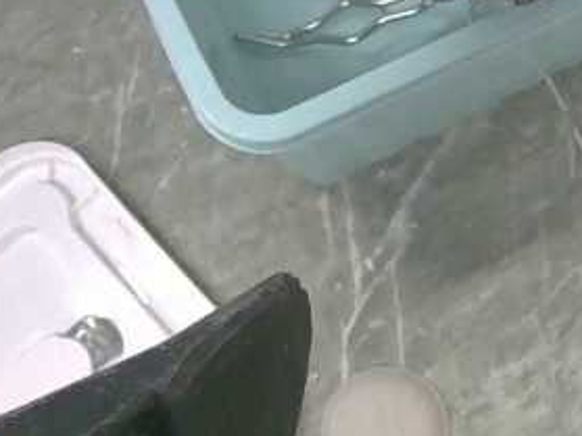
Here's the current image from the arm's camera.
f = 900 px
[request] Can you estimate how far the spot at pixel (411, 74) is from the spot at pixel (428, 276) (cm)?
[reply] 15.1
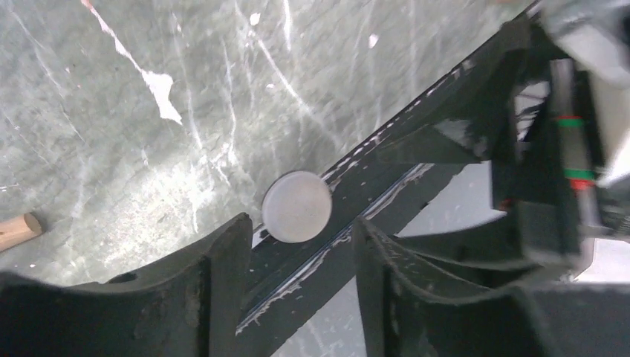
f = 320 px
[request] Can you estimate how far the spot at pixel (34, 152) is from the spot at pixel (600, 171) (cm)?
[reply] 27.3
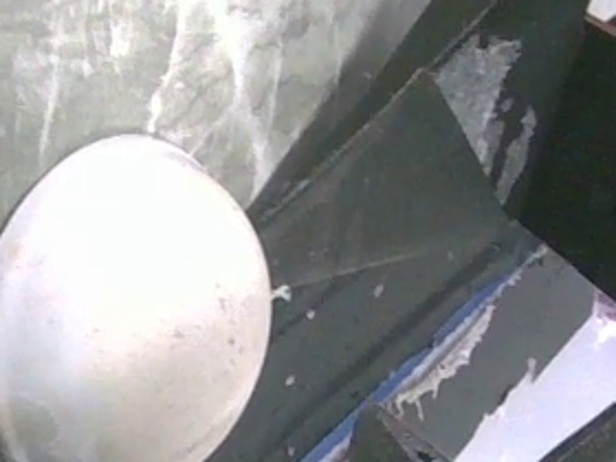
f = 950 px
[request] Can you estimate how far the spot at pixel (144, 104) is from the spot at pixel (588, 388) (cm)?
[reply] 32.7
